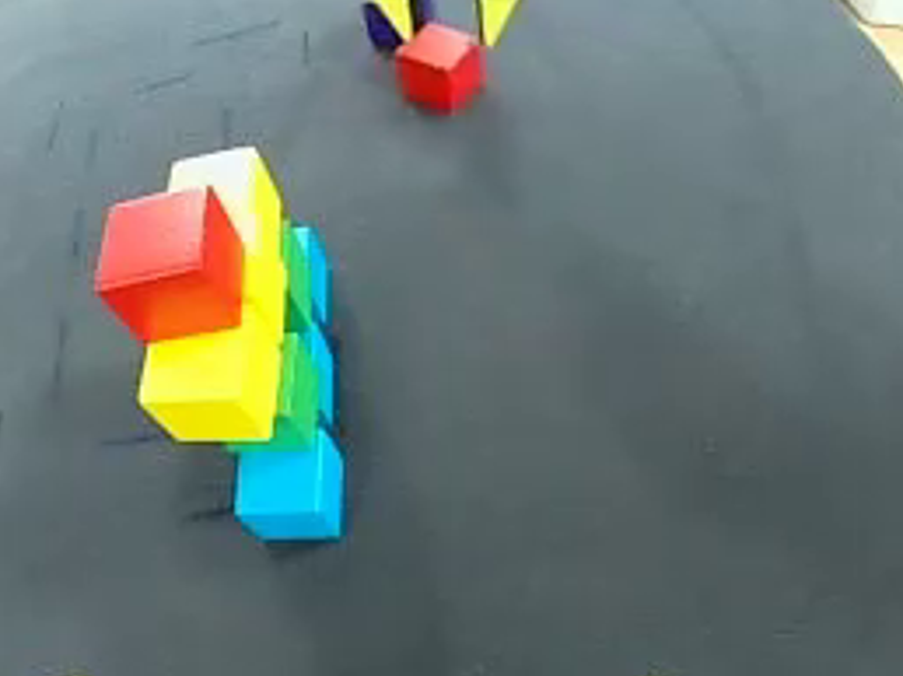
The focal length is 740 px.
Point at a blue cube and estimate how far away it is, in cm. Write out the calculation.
Position in the image: (292, 488)
Edges: (288, 453), (288, 541)
Apparent size = 541 - 453 = 88 px
Real size ≈ 3.1 cm
Distance from the camera = focal length * real size / apparent size = 740 * 3.1 / 88 = 26.1 cm
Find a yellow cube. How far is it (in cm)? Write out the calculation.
Position in the image: (204, 383)
Edges: (145, 366), (278, 366)
Apparent size = 278 - 145 = 133 px
Real size ≈ 3.8 cm
Distance from the camera = focal length * real size / apparent size = 740 * 3.8 / 133 = 21.1 cm
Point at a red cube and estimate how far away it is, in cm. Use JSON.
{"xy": [166, 278], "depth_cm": 17.8}
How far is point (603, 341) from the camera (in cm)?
27.4
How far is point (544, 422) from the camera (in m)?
0.266
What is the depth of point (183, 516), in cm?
27.9
